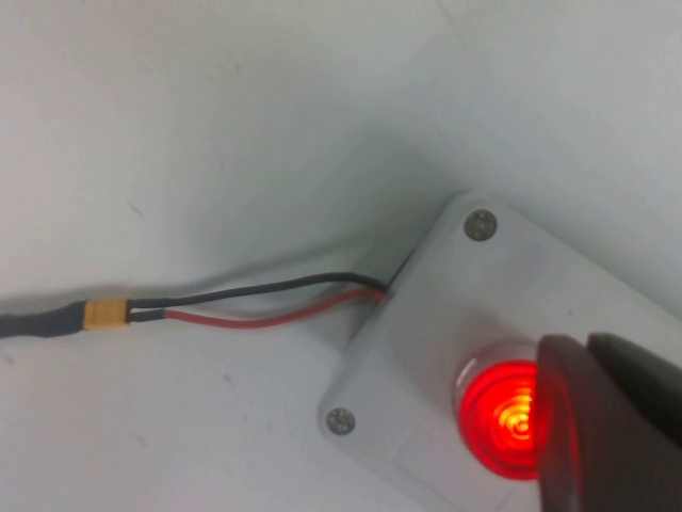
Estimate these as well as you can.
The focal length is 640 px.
Q: How far into the scene is point (264,105), counting from the camera? Reply in plain English.
A: The photo places point (264,105) at a depth of 22.4 centimetres.
Q: Which of these two is further from the camera: point (649,217), point (519,467)? Reply in plain English.
A: Between point (649,217) and point (519,467), the one lying at greater depth is point (649,217).
Q: distance point (519,285) and the yellow connector @ (108,314)
Reply in plain English.
A: distance from point (519,285) to the yellow connector @ (108,314) is roughly 14.9 centimetres
Q: How far is the yellow connector @ (108,314) from me, looking through this camera? Reply in plain English.
A: Seen from the camera, the yellow connector @ (108,314) lies at a depth of 23.3 centimetres.
Q: Is point (519,285) or is point (293,97) the farther one from the camera? Reply in plain English.
A: Comparing point (519,285) with point (293,97), the object at greater depth is point (293,97).
Q: Is point (263,395) out past 10 centimetres from the camera?
A: yes
Q: What is the distance between the camera and point (424,61)? Reply in plain English.
A: Point (424,61) appears at a camera distance of 21.4 centimetres.
